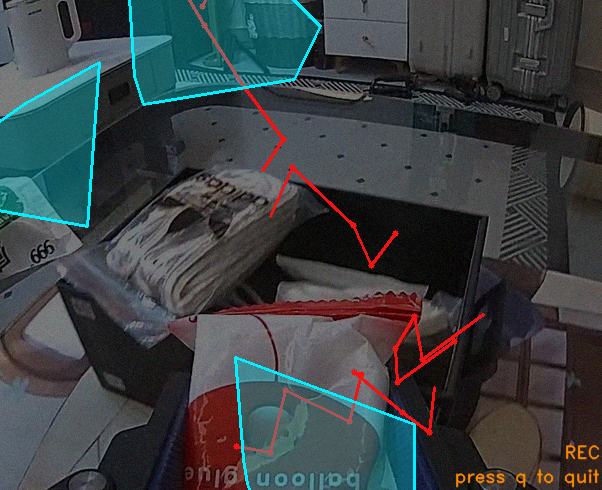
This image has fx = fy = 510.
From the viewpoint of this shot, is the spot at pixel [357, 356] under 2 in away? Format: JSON {"estimate": false}
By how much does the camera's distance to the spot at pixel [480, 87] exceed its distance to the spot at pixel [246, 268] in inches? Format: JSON {"estimate_in": 62.8}
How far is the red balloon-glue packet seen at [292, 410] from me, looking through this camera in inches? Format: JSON {"estimate_in": 4.0}
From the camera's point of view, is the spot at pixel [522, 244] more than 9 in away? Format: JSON {"estimate": true}
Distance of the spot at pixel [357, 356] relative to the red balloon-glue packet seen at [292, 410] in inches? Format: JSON {"estimate_in": 0.7}
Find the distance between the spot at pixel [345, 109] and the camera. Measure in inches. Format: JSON {"estimate_in": 23.9}
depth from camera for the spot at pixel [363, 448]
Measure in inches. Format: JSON {"estimate_in": 3.9}
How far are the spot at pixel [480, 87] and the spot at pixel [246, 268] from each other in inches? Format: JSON {"estimate_in": 73.1}
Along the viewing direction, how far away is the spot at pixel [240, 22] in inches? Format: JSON {"estimate_in": 87.6}
